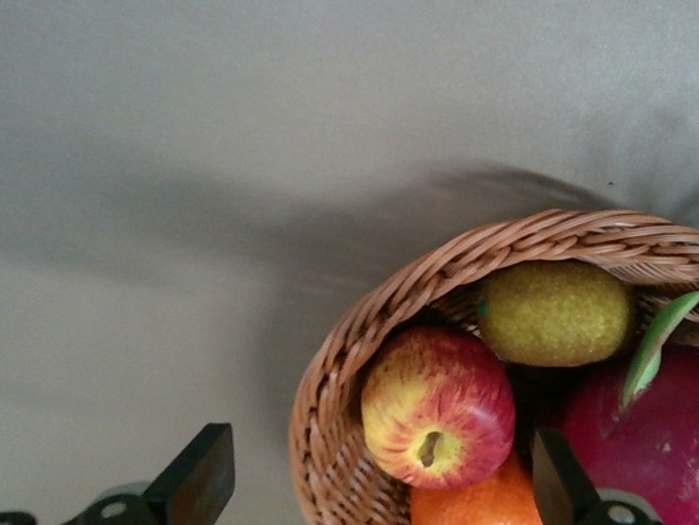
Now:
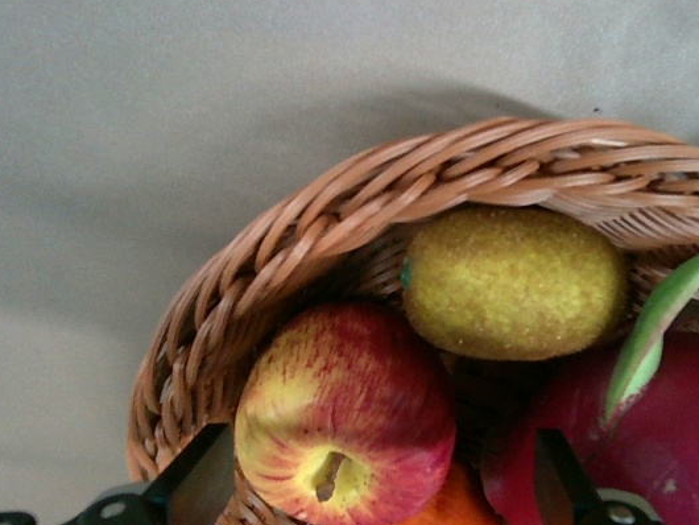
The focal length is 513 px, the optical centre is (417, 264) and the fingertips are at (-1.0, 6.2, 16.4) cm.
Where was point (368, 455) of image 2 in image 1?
[461, 433]
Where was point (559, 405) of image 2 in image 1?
[590, 398]
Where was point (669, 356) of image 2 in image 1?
[665, 362]
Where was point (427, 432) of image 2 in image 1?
[501, 416]
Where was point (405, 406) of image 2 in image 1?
[487, 399]
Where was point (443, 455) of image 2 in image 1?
[510, 433]
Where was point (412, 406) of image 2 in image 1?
[491, 399]
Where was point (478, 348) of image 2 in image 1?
[535, 359]
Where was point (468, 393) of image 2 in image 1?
[517, 392]
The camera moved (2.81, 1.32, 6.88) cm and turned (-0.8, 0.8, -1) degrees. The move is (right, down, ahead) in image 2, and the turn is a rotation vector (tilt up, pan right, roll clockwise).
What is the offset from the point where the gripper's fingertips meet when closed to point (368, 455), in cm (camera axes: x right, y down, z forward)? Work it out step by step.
In image 1: (461, 433)
Lens distortion: small
Corrected for the turn = (461, 433) rotated by (0.8, -0.8, 1) degrees = (451, 426)
Disparity in x = 451 − 368 = 83 px
Pixels from centre = 451 − 417 = 34 px
Depth = (focal length × move right − pixels from centre × move ahead) / disparity = (513 × 2.81 − 34 × 6.88) / 83 = (1441.53 − 233.92) / 83 = 1207.61 / 83 = 14.5 cm
Right of the camera = (x − centre x) × depth / focal length = (368 − 417) × 14.5 / 513 = -1.4 cm
Down from the camera = (y − centre y) × depth / focal length = (455 − 264) × 14.5 / 513 = 5.4 cm
Offset = (right, down, depth) − fingertips = (-1.4, 5.4, 14.5) − (-1.0, 6.2, 16.4) = (-0.4, -0.8, -1.9) cm
Between the fingers? yes
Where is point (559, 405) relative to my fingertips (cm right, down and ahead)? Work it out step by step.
In image 1: (590, 398)
Lens distortion: small
Corrected for the turn = (590, 398) rotated by (0.8, -0.8, 1) degrees = (579, 393)
Disparity in x = 579 − 559 = 20 px
Pixels from centre = 579 − 417 = 162 px
Depth = (focal length × move right − pixels from centre × move ahead) / disparity = (513 × 2.81 − 162 × 6.88) / 20 = (1441.53 − 1114.56) / 20 = 326.97 / 20 = 16.3 cm
Right of the camera = (x − centre x) × depth / focal length = (559 − 417) × 16.3 / 513 = 4.5 cm
Down from the camera = (y − centre y) × depth / focal length = (405 − 264) × 16.3 / 513 = 4.5 cm
Offset = (right, down, depth) − fingertips = (4.5, 4.5, 16.3) − (-1.0, 6.2, 16.4) = (5.5, -1.7, -0.1) cm
Between the fingers? no
